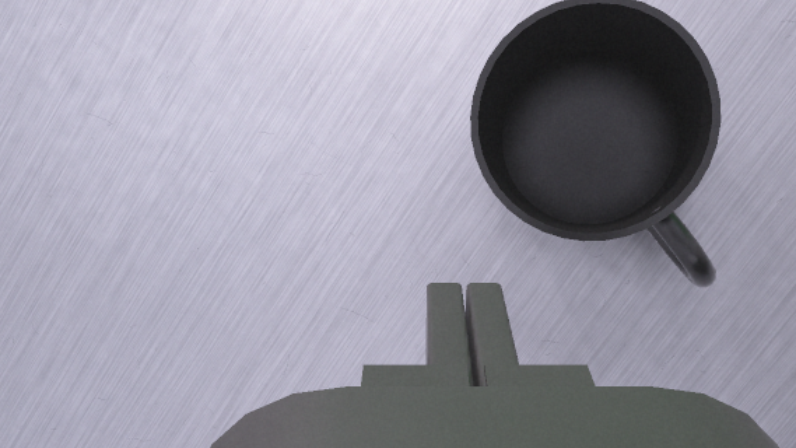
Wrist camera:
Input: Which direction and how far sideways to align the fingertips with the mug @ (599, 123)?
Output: right 3.1in
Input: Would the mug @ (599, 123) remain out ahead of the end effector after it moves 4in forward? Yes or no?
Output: yes
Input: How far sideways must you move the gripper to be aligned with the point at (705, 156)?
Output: right 3.7in
